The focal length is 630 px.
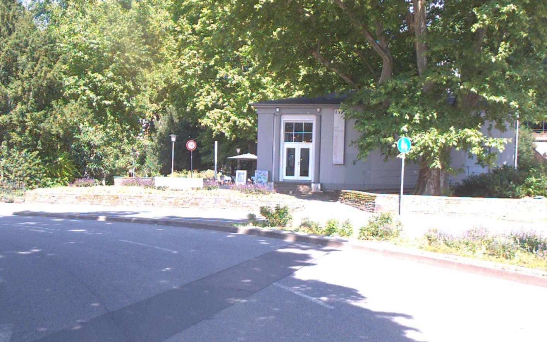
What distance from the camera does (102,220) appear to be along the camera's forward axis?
21.4 meters

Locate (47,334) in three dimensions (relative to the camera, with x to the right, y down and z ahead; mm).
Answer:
(-2315, 1592, 6292)

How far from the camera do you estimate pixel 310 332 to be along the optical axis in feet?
21.6

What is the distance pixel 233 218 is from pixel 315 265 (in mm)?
9983

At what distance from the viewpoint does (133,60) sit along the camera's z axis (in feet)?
121

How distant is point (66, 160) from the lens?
3389 centimetres

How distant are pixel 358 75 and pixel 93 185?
15.3 metres

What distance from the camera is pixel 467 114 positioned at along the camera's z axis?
29.4 metres

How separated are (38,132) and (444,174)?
20421 mm

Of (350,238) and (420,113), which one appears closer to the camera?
(350,238)

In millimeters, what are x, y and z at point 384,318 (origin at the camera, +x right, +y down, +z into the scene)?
(1276, 1617, 7242)

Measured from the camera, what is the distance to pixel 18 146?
3111 cm

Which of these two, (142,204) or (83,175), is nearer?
(142,204)

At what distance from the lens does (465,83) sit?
88.5 feet

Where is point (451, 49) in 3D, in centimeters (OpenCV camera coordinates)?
(786, -514, 2819)

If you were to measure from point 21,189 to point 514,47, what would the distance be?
23.9 meters

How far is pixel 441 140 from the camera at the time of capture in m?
28.5

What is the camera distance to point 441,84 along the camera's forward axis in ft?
97.7

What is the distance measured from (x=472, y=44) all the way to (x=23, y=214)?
66.9ft

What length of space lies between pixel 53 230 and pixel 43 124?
1504cm

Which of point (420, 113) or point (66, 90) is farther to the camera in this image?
point (66, 90)

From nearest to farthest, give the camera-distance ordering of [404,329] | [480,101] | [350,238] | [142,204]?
1. [404,329]
2. [350,238]
3. [142,204]
4. [480,101]

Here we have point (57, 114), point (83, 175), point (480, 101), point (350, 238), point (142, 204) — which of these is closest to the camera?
point (350, 238)
